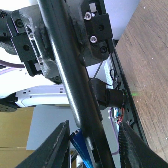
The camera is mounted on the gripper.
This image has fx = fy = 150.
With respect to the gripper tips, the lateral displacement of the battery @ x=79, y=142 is 0.012 meters left.
